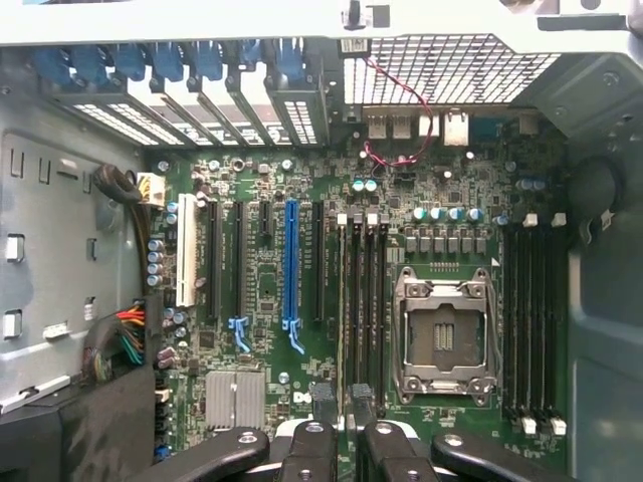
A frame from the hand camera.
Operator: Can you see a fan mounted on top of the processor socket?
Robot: No
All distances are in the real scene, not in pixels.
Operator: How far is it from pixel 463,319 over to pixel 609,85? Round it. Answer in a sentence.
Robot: The distance separating pixel 463,319 and pixel 609,85 is roughly 17 cm.
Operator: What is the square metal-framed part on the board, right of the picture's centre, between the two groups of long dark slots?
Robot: A CPU socket
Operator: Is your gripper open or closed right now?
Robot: Nearly closed
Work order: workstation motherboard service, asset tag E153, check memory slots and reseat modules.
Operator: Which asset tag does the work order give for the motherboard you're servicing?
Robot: The work order gives the asset tag as E153.
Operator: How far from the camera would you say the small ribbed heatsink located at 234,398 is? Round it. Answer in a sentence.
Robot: The distance from the camera to the small ribbed heatsink located at 234,398 is 30 cm.
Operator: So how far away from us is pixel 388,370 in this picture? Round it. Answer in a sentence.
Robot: In this image, the depth of pixel 388,370 is roughly 30 cm.
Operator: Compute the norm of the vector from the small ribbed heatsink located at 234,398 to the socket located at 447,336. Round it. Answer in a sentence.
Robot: A string stretched from the small ribbed heatsink located at 234,398 to the socket located at 447,336 would measure 17 cm.
